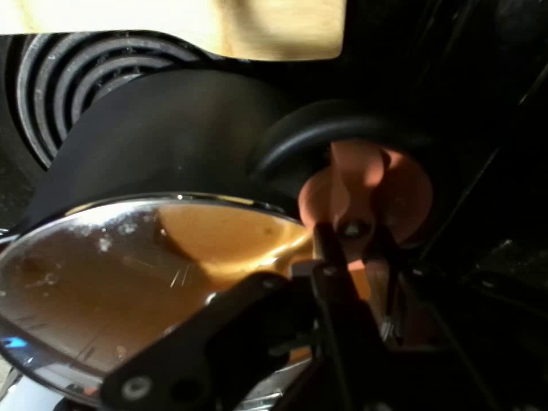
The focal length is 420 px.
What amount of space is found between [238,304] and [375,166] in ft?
0.261

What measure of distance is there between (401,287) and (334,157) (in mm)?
58

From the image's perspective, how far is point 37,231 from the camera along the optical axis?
0.169 metres

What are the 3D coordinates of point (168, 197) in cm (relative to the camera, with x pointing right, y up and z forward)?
(-4.2, 0.3, 16.8)

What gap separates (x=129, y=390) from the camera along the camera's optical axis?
3.21 inches

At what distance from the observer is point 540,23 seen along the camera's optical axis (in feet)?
0.793

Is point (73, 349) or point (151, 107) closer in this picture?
point (151, 107)

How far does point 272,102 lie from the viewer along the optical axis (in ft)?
0.813

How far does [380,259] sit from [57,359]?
21.4 cm

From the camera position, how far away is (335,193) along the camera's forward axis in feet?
0.531

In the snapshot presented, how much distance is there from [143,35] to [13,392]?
0.356 meters

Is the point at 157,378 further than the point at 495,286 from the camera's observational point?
No

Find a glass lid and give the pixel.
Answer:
[104,290]

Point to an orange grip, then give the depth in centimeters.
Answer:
(361, 177), 15.7 centimeters

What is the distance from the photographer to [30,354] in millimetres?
237

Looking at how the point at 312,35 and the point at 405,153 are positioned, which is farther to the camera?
the point at 312,35

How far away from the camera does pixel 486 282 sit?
4.70 inches

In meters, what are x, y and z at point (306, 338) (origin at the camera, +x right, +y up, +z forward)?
(0.010, -0.039, 0.124)

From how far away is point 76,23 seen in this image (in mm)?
246
